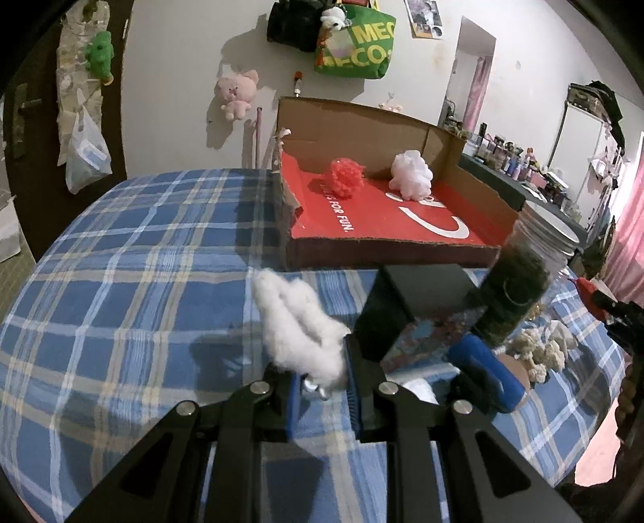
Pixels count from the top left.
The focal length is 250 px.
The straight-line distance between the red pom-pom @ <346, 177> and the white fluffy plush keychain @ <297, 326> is 28.2 cm.
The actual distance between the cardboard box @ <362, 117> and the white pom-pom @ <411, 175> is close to 13.2 cm.
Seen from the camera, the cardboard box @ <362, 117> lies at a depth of 35.4 cm.
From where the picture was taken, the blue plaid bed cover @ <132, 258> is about 19.5 cm away.
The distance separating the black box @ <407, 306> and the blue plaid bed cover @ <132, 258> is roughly 24.9 cm.
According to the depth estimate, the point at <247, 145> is 108.1 cm from the camera.
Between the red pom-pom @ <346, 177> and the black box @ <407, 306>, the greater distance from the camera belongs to the red pom-pom.
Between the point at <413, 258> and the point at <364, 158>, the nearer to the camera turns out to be the point at <413, 258>.
